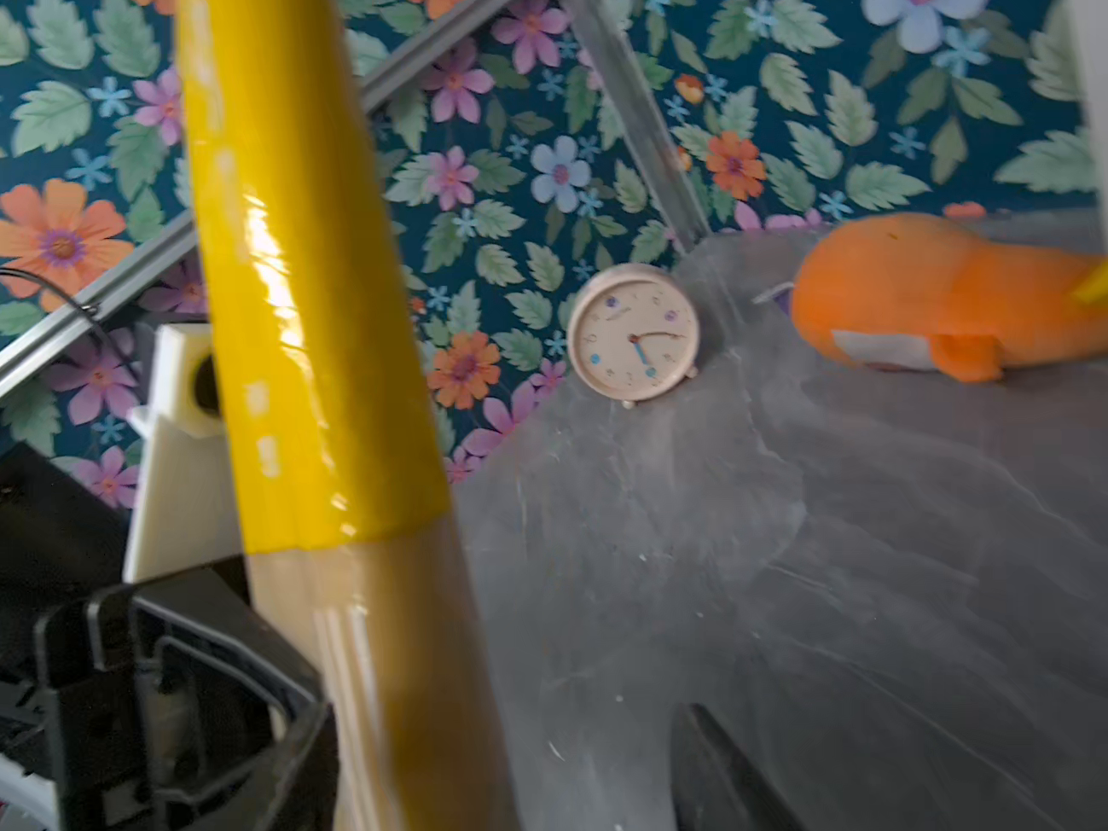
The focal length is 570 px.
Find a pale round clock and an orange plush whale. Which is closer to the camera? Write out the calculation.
Pale round clock: at (634, 321), depth ~ 55.6 cm
Orange plush whale: at (913, 296), depth ~ 37.5 cm
Depths: 37.5 < 55.6
Closer: orange plush whale
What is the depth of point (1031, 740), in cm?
24.5
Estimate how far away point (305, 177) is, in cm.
11.5
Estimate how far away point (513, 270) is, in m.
0.77
